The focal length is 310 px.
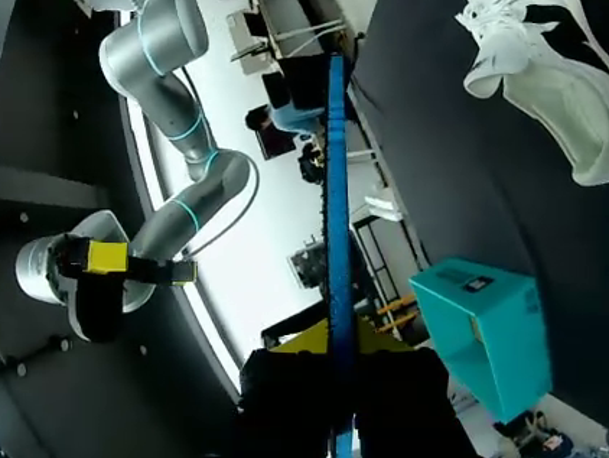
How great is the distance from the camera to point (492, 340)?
0.426 metres

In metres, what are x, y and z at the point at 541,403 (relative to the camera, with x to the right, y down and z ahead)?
(1.888, 1.547, 1.652)

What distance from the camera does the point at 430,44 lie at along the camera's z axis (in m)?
0.447

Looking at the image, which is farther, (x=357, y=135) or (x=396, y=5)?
(x=357, y=135)

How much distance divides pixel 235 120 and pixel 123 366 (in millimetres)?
2884

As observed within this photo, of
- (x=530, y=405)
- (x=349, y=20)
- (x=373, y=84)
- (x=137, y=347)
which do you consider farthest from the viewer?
(x=137, y=347)

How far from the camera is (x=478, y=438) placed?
84.19 inches

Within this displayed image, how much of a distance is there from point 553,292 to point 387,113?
0.645 m

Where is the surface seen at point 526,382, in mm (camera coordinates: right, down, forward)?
(420, 319, 429)

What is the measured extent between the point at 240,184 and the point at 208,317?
2.695 m

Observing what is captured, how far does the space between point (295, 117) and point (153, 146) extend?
80.13 inches

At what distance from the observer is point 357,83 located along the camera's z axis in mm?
933

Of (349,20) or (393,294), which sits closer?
(349,20)

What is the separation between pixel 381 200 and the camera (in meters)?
2.681

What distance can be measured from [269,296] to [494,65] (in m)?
3.321

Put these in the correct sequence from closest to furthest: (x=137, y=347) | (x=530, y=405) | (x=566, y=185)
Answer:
(x=566, y=185)
(x=530, y=405)
(x=137, y=347)

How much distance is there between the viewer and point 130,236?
2.953 m

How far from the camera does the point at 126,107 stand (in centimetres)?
288.4

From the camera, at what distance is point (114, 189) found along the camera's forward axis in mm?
2931

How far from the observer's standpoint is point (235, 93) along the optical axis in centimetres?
326.0

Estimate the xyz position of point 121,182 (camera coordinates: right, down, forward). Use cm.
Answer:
(-205.6, -46.1, 294.1)

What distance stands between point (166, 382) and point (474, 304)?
335.6 cm

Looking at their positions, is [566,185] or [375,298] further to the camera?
[375,298]
